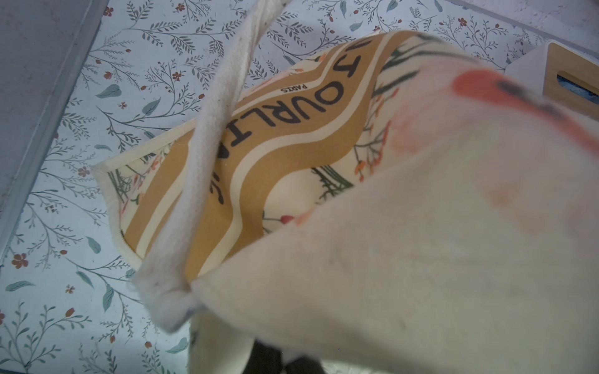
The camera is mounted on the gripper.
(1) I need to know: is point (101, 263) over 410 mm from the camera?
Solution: No.
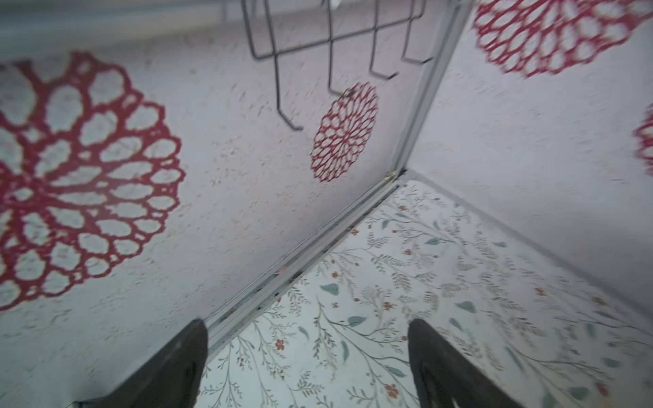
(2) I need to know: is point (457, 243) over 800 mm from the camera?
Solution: No.
